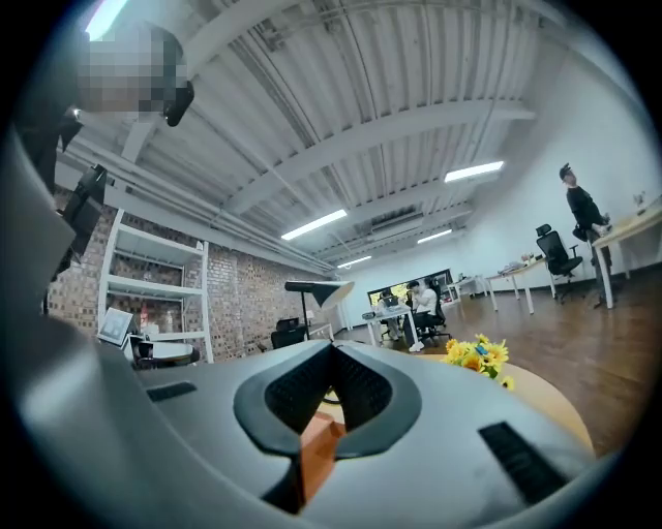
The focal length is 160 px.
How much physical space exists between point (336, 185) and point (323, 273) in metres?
3.638

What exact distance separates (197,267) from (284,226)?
1923 mm

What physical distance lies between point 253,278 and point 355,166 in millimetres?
2620

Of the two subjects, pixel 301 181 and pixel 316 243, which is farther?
pixel 316 243

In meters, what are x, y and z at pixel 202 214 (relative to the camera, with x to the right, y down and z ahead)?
(-1.860, -0.679, 1.775)

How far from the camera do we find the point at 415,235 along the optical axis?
4.957m

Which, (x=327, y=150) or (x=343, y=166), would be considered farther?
(x=343, y=166)

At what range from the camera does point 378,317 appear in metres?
2.355

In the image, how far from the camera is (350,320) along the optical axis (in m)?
5.547

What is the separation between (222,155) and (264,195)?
75.8cm

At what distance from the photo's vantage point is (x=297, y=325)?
192.9 centimetres

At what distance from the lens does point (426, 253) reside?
497.1 cm

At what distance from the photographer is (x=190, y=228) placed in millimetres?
1843

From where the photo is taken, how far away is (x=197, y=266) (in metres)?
1.819

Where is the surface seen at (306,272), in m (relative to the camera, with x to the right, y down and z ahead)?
(-0.806, 0.314, 4.697)

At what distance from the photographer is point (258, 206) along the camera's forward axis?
98.51 inches

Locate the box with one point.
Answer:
(321, 450)

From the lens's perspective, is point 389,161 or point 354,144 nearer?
point 354,144
